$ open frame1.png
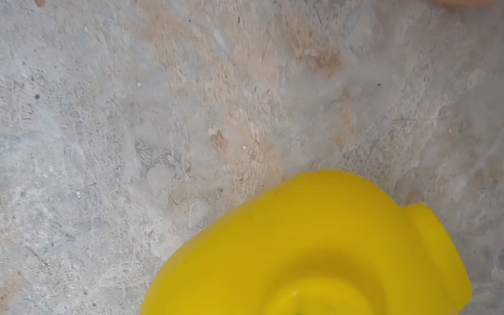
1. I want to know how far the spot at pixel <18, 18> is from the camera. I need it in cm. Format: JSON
{"result_cm": 18.6}
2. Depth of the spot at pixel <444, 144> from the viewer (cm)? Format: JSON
{"result_cm": 20.0}
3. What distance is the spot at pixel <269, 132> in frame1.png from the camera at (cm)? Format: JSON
{"result_cm": 19.3}
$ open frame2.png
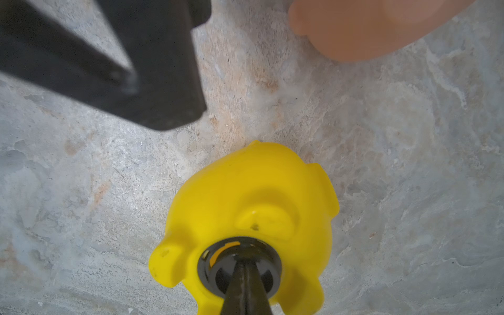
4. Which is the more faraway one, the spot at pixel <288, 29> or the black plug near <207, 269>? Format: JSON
{"result": "spot at pixel <288, 29>"}
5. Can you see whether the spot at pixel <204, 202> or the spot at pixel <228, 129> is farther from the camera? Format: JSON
{"result": "spot at pixel <228, 129>"}
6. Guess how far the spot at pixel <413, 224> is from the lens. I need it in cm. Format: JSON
{"result_cm": 24.8}
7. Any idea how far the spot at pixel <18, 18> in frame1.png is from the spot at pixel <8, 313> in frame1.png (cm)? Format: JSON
{"result_cm": 12.5}
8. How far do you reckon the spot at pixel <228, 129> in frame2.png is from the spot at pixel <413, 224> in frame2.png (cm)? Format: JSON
{"result_cm": 28.6}
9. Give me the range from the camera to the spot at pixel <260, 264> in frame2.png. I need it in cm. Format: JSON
{"result_cm": 8.7}
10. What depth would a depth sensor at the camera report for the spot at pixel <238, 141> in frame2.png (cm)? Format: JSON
{"result_cm": 18.2}
